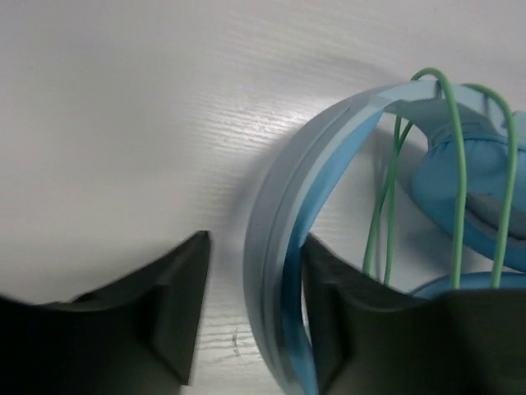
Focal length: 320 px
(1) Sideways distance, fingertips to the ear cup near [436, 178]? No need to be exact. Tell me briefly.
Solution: Looks like 10 cm right.
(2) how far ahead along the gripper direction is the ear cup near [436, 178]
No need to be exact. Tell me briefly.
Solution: I'd say 4 cm.
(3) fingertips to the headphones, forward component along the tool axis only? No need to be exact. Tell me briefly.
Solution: 3 cm.
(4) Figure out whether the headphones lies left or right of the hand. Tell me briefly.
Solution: Right, I think.
